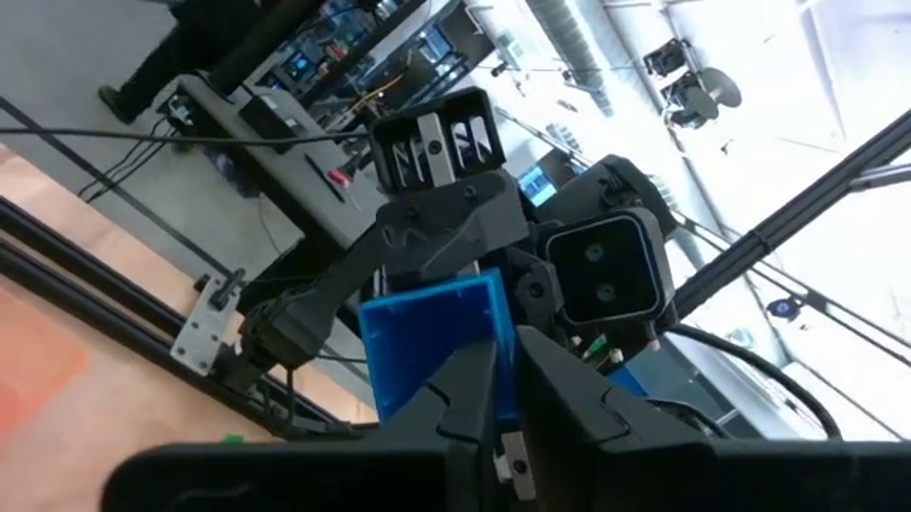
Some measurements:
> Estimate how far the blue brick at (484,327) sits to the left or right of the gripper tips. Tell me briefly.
0.4 cm left or so.
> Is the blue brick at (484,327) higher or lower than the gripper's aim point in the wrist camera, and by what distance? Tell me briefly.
Offset is 0.7 cm up.
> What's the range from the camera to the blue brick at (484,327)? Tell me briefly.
10.2 cm from the camera.
